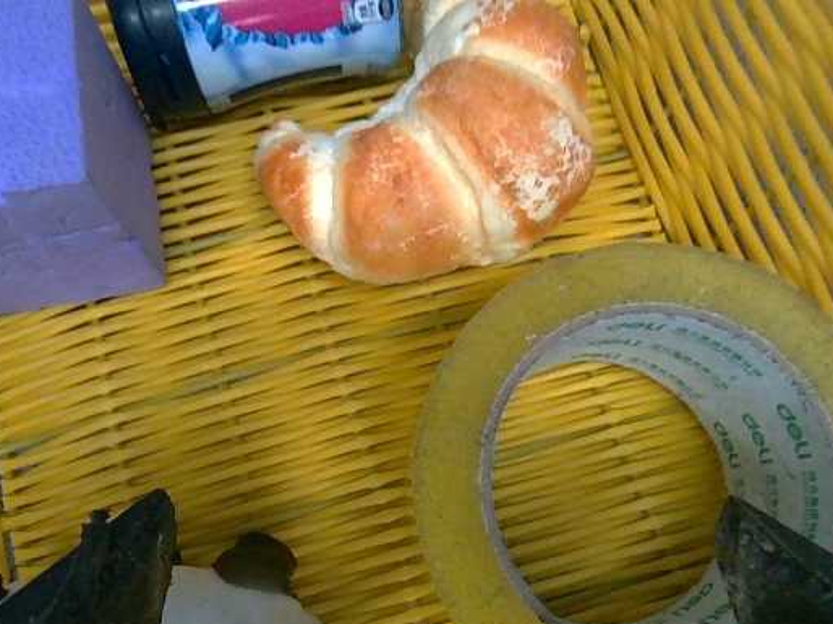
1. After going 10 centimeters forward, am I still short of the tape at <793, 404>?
nope
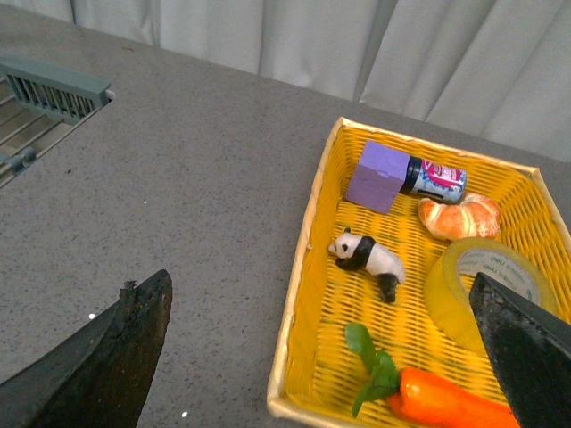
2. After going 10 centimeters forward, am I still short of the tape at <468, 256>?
yep
